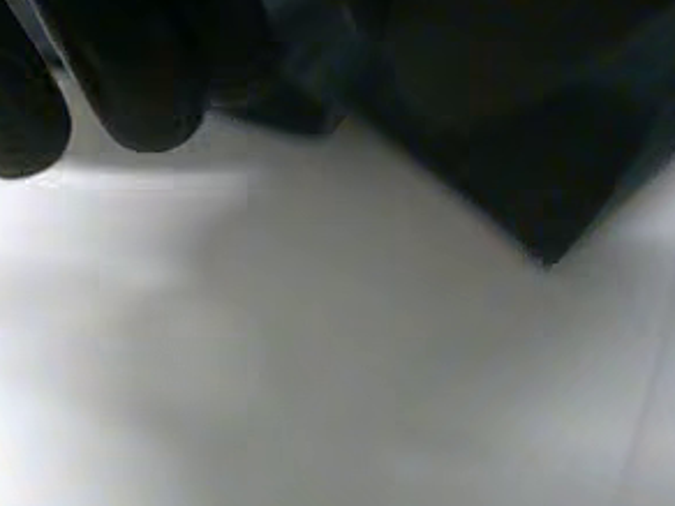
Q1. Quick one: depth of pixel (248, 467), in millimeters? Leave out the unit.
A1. 138

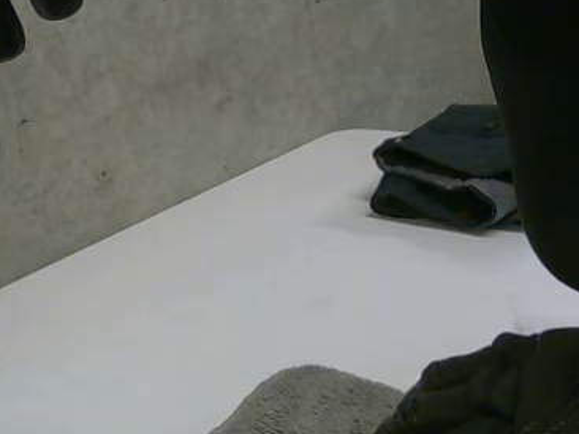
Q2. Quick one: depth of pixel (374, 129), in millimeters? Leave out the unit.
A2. 1125

